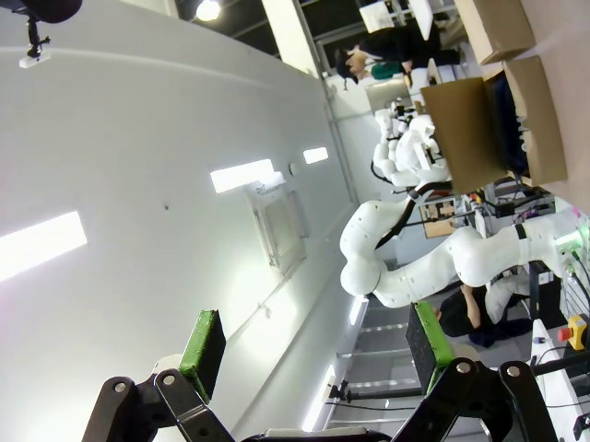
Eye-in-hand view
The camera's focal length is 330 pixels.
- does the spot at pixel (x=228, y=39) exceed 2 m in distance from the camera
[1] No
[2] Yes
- [2] Yes
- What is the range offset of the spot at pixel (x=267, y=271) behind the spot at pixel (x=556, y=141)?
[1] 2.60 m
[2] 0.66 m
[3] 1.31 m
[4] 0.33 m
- [1] 2.60 m
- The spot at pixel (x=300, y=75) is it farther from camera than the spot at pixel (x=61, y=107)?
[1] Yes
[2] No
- [1] Yes
